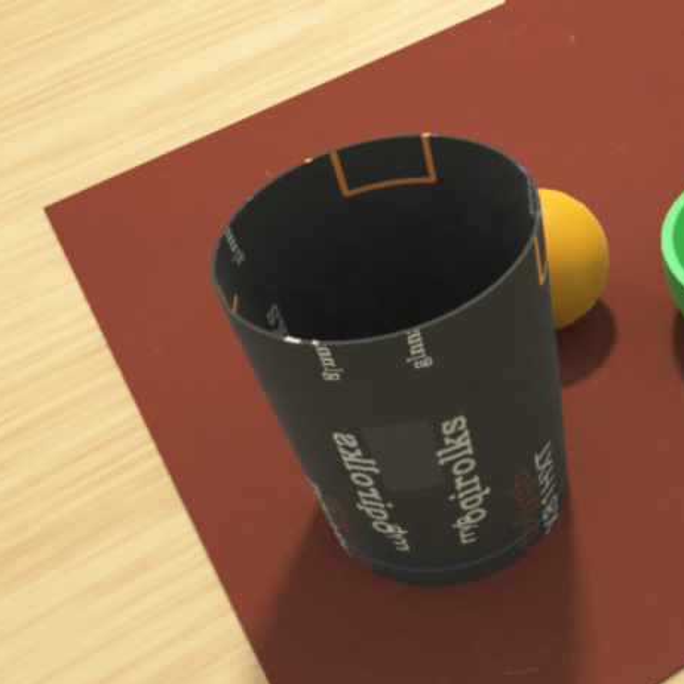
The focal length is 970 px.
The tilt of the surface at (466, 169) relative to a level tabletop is 89°.
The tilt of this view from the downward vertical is 49°.
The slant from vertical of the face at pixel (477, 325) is 1°.
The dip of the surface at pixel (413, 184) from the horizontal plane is 89°.
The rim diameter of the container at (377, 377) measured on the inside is 9 cm.
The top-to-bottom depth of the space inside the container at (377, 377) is 11 cm.
